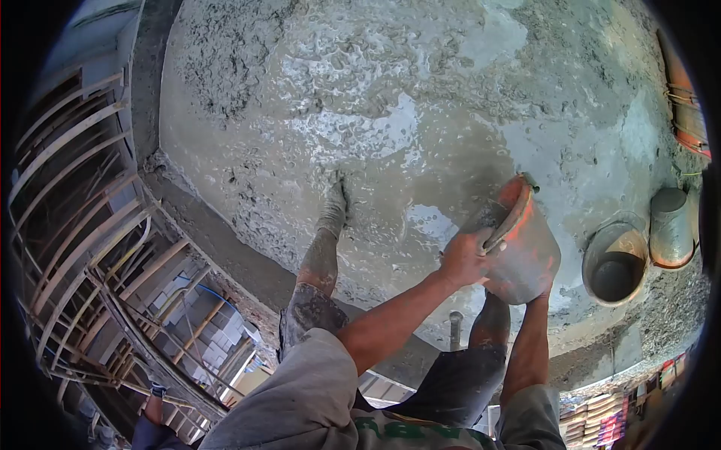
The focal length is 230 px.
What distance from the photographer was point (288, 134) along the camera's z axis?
0.618 metres

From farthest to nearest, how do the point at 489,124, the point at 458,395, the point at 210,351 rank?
the point at 210,351 → the point at 489,124 → the point at 458,395

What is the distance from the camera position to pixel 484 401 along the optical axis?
321 mm

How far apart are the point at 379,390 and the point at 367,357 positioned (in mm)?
1413

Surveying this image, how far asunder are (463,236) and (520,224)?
112 millimetres

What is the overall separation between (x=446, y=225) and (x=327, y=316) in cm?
42.9

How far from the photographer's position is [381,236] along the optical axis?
0.790 metres

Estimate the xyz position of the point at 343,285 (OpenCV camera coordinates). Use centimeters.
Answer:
(-8.4, 25.7, 94.6)

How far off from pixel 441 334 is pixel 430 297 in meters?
0.789

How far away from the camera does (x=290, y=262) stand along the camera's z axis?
0.927m

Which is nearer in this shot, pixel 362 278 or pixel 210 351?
pixel 362 278

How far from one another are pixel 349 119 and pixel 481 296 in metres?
0.737

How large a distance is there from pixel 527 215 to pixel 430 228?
370 millimetres

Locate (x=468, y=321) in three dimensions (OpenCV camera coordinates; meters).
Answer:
(0.433, 0.401, 0.831)

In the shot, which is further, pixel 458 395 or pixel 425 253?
pixel 425 253

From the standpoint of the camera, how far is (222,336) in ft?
6.413

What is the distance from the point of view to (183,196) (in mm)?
823

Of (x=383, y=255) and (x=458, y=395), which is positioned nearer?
(x=458, y=395)

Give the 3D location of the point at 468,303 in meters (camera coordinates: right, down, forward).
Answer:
(0.408, 0.308, 0.795)

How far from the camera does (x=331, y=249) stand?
0.655 meters

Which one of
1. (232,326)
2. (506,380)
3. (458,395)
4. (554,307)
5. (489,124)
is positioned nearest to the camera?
(506,380)

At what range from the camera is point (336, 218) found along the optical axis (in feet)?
2.333

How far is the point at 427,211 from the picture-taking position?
0.670 metres
